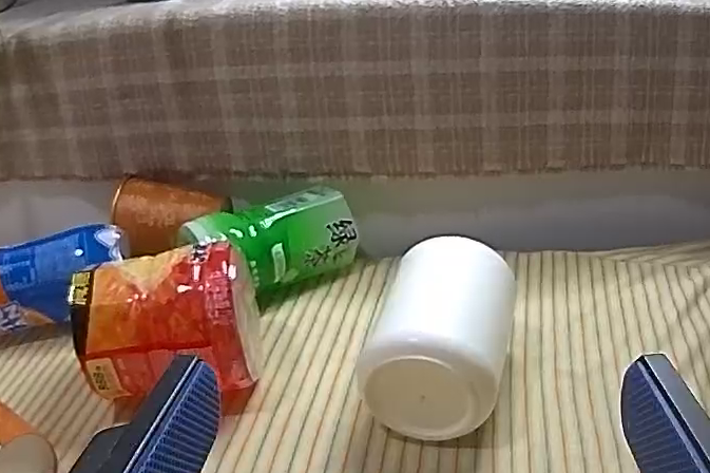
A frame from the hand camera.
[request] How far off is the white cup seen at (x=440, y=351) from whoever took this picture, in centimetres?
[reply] 28.7 cm.
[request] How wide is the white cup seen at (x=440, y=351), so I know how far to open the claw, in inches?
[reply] About 2.6 in, judging by the image.
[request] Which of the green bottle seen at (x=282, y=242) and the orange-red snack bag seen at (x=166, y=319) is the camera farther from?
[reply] the green bottle
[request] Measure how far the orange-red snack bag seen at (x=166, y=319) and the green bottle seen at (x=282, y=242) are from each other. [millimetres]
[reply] They're about 125 mm apart.
